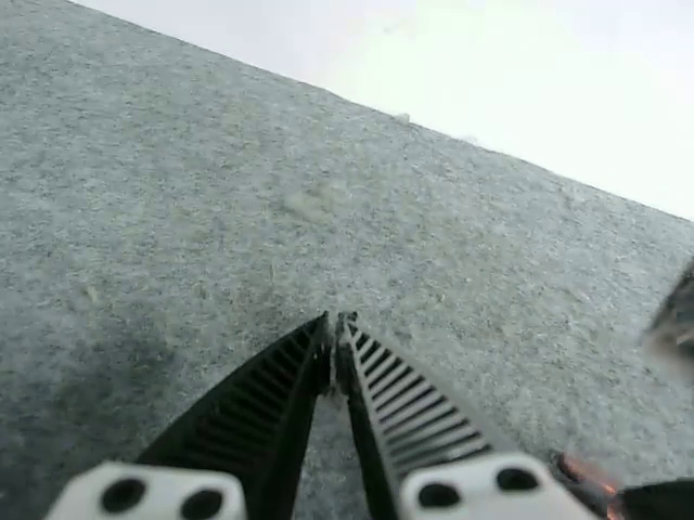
[INFO] closer to viewer the spot at pixel [615, 69] vs the spot at pixel [629, 194]: the spot at pixel [615, 69]
[INFO] line length the spot at pixel [523, 49] to the spot at pixel [105, 243]: 13.3 inches
[INFO] the spot at pixel [523, 49] depth: 15.4 inches
[INFO] the spot at pixel [598, 367] ↔ the spot at pixel [318, 210] distance: 7.6 inches
